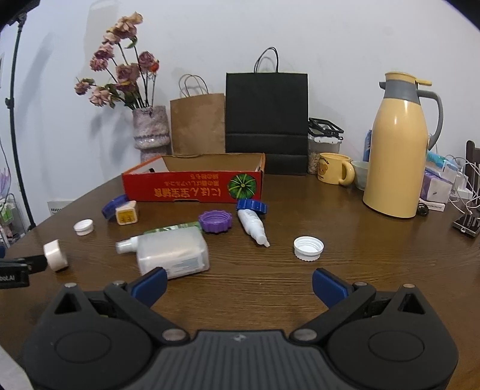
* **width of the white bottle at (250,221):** 0.028m
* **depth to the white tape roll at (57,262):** 0.237m
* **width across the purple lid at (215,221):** 0.053m
